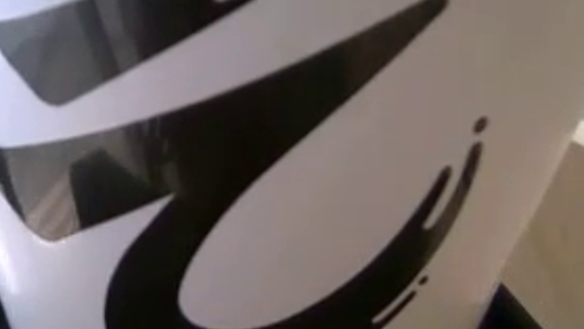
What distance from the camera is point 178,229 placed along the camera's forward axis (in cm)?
5.9

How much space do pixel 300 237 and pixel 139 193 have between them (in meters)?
0.015

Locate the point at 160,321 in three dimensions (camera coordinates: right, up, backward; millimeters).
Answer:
(-13, -15, -65)

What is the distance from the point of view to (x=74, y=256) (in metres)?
0.062

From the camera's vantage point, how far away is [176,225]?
0.059 metres

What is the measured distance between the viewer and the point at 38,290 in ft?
0.220

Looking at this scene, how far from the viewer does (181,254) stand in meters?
0.061

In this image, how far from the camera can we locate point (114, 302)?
0.210 feet

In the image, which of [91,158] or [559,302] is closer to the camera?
[91,158]

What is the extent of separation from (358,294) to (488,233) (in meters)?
0.014

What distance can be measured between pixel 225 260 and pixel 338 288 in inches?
0.43

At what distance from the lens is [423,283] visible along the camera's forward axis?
0.069 metres

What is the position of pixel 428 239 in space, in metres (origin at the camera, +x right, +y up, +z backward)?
(0.012, -0.007, -0.066)

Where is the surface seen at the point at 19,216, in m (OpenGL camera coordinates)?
(-0.025, -0.005, -0.062)

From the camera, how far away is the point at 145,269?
2.43 inches

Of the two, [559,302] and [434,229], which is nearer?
[434,229]

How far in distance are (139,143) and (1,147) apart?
14 mm

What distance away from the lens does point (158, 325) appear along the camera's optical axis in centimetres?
6.5
